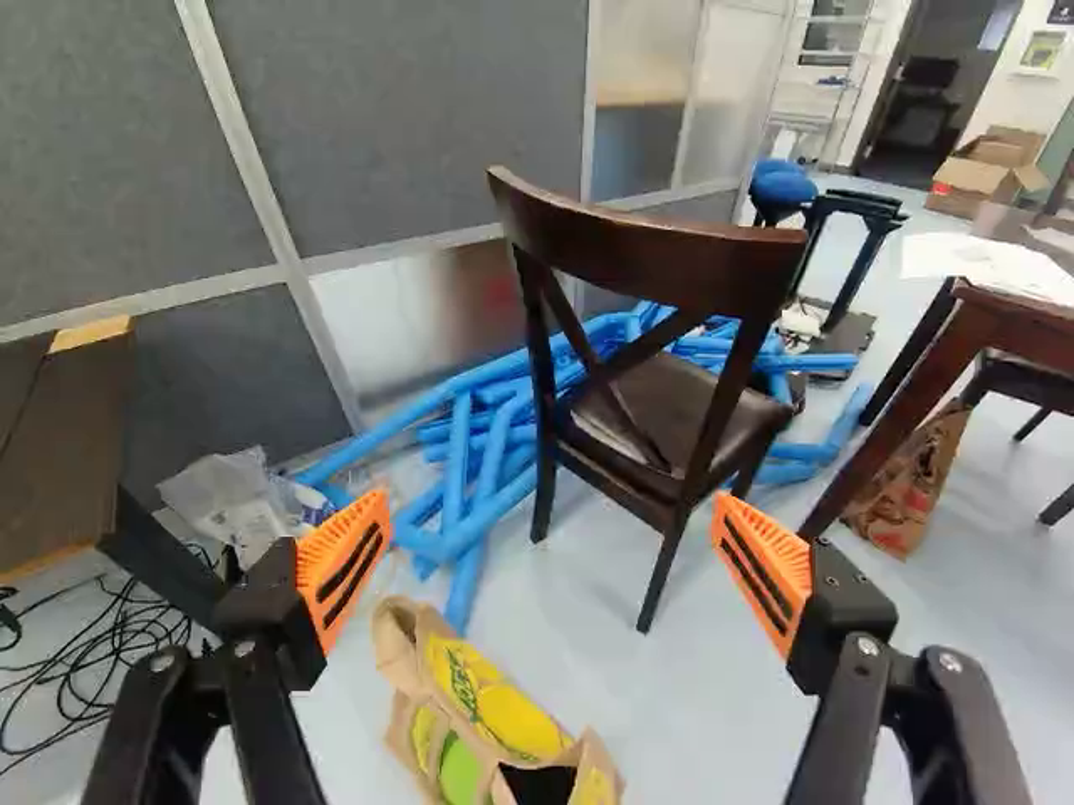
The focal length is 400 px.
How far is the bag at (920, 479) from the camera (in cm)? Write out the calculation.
Real size ≈ 41.3 cm
Edges: (870, 540), (966, 426)
Size in the image = √((966 − 870)² + (540 − 426)²) = 149 px
Depth = focal length × real size ÷ size in the image = 400 × 41.3 ÷ 149 = 110.9 cm
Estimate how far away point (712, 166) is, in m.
1.565
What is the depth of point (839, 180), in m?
4.635
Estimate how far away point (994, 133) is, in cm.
391.4
